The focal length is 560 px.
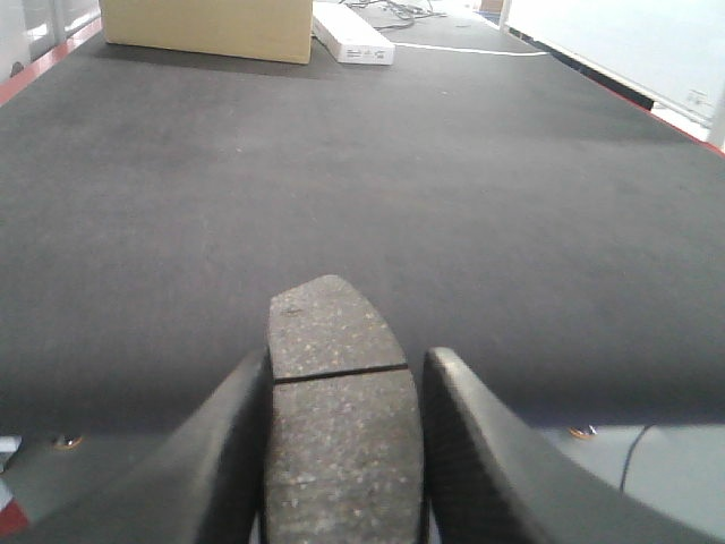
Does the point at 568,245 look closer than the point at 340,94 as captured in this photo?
Yes

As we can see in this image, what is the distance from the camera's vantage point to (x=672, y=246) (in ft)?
2.30

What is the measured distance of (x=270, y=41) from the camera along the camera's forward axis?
4.097 ft

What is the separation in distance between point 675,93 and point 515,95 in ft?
1.13

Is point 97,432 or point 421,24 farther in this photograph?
point 421,24

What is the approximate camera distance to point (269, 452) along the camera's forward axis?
103 millimetres

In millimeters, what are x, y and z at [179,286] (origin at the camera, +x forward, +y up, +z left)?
(530, -36, 159)

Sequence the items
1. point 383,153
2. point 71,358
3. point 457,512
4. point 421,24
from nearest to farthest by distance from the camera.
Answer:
point 457,512 < point 71,358 < point 383,153 < point 421,24

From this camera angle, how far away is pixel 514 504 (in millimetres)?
68

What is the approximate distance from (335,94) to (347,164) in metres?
0.35

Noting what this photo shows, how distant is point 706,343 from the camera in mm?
550

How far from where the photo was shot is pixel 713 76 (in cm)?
112.3

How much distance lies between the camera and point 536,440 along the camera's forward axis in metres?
0.09

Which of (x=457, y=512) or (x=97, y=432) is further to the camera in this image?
(x=97, y=432)

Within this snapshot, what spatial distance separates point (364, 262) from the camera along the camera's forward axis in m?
0.60

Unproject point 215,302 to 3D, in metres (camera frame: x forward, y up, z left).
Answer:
(0.516, -0.050, 0.122)

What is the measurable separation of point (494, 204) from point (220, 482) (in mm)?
714

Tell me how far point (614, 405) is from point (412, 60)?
3.701ft

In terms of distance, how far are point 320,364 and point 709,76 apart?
130.9 centimetres

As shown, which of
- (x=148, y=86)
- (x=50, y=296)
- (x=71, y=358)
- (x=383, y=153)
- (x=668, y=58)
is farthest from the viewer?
(x=668, y=58)

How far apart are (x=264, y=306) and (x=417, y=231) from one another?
0.756ft

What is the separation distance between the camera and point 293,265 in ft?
1.90

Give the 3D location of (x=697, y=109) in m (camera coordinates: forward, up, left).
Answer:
(1.163, 0.286, -0.722)
